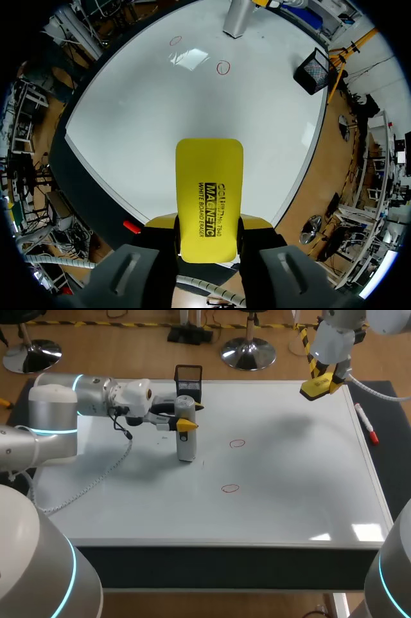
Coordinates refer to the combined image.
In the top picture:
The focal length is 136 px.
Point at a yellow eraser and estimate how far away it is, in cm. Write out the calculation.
Position in the image: (209, 200)
Endpoints: (176, 200), (241, 200)
Size in the image = 241 - 176 = 65 px
True size ≈ 4.6 cm
Distance from the camera = focal length × true size / size in the image = 136 × 4.6 / 65 = 9.6 cm
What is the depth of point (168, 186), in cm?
22.8
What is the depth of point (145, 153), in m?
0.23
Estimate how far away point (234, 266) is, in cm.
22.4
